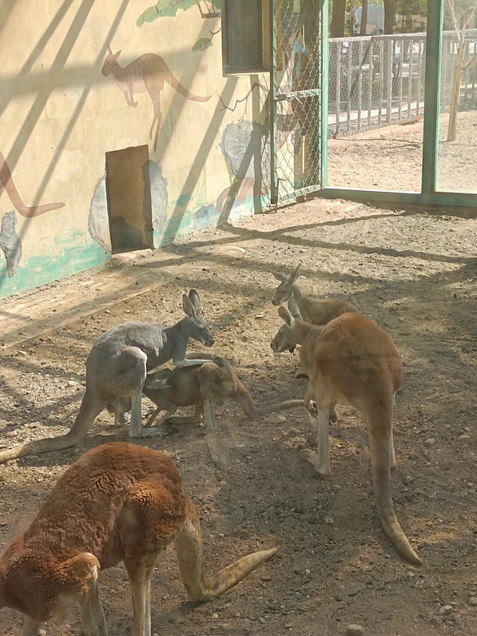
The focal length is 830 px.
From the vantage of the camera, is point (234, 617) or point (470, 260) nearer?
point (234, 617)

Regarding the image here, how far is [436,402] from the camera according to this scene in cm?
521

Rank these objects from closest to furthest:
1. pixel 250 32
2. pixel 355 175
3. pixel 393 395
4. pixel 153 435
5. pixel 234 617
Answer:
pixel 234 617
pixel 393 395
pixel 153 435
pixel 250 32
pixel 355 175

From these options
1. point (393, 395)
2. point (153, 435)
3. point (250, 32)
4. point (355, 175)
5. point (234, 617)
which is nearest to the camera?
point (234, 617)

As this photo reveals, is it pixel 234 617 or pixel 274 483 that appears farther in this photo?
pixel 274 483

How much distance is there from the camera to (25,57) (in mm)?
7077

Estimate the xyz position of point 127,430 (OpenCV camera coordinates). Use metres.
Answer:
(-0.68, 0.69, 5.10)

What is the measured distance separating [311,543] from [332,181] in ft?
28.0

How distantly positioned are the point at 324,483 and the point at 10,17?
15.7 feet

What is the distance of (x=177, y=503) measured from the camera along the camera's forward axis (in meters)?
3.12

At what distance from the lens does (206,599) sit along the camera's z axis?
343cm

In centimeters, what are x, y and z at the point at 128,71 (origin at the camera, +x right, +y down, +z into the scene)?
(-107, -240, 813)

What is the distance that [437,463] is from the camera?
14.7 ft

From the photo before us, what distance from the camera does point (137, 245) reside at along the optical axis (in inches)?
350

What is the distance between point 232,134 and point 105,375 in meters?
5.61

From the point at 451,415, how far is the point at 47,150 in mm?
4351

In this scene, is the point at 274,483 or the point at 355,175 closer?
the point at 274,483

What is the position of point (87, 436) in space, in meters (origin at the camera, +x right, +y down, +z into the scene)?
(-0.90, 0.71, 4.98)

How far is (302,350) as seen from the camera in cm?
492

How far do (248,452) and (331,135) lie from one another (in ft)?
33.7

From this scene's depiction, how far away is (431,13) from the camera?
976 centimetres

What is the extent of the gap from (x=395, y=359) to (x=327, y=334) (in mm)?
390

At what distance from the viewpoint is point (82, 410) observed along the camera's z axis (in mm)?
4763
